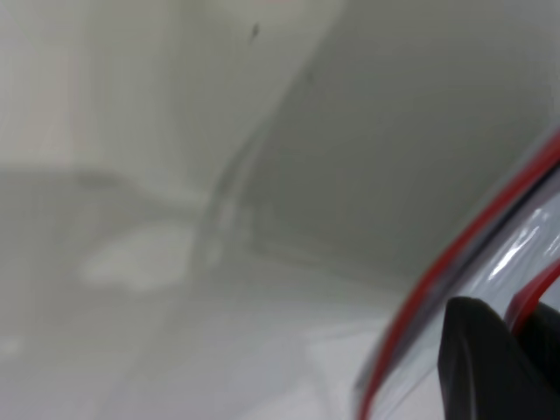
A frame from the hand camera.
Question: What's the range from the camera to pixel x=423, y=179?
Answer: Roughly 26.1 centimeters from the viewpoint.

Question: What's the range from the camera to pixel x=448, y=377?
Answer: Roughly 12.1 centimeters from the viewpoint.

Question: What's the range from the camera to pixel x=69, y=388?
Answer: Roughly 18.9 centimeters from the viewpoint.

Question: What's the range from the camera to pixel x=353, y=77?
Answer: Roughly 24.2 centimeters from the viewpoint.

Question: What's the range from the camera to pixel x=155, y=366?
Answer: Roughly 20.3 centimeters from the viewpoint.

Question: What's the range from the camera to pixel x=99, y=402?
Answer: Roughly 19.3 centimeters from the viewpoint.

